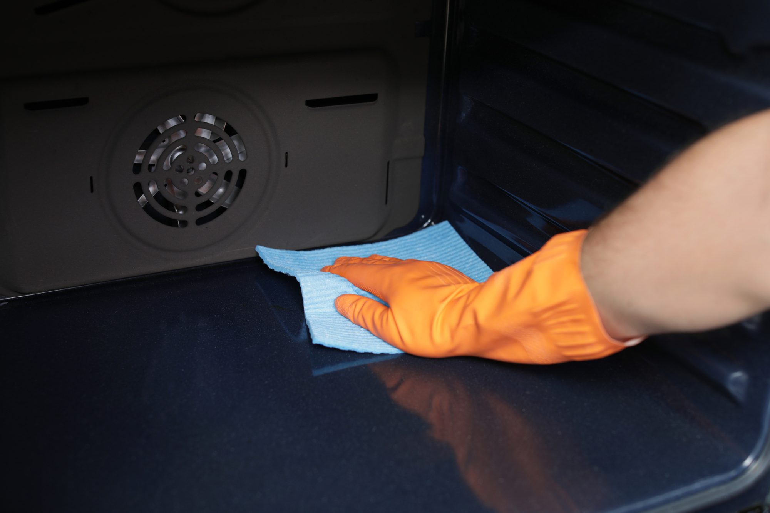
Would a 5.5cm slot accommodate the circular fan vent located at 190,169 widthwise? Nope.
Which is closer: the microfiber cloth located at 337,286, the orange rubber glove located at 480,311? The orange rubber glove.
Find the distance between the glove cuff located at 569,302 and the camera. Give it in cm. Approximately 79.3cm.
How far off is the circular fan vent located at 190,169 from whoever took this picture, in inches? Approximately 38.6in.
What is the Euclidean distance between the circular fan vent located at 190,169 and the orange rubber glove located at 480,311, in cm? Approximately 31.7cm.
